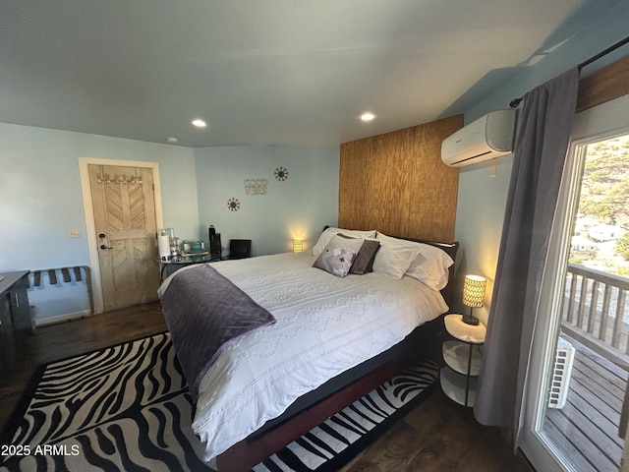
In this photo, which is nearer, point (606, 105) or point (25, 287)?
point (606, 105)

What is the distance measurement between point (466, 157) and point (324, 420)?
7.17 ft

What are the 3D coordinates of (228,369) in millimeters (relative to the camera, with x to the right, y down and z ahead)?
(-419, 649, 1171)

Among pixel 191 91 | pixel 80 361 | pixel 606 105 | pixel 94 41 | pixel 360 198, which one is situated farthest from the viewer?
pixel 360 198

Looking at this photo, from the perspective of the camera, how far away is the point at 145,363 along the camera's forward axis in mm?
2217

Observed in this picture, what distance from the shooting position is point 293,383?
4.15ft

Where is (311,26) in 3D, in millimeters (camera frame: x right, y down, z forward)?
(-17, -1016, 1163)

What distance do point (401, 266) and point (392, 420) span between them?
1174 millimetres

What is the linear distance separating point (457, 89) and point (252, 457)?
8.99ft

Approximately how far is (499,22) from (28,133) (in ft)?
14.2

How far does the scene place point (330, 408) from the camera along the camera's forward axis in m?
1.57

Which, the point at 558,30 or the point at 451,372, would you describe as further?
the point at 451,372

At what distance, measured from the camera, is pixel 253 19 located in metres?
1.12

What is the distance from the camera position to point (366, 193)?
10.9 feet

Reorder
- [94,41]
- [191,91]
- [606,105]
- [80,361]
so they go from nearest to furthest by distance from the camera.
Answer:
1. [606,105]
2. [94,41]
3. [191,91]
4. [80,361]

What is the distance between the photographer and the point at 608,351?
130 centimetres

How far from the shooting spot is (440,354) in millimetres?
2258

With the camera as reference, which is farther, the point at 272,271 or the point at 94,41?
the point at 272,271

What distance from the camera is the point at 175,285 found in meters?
2.26

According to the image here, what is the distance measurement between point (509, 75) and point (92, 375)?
13.0 feet

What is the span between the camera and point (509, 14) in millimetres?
1069

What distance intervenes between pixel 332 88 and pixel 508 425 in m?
2.54

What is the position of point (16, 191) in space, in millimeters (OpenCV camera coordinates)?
(-3321, -498, 2674)
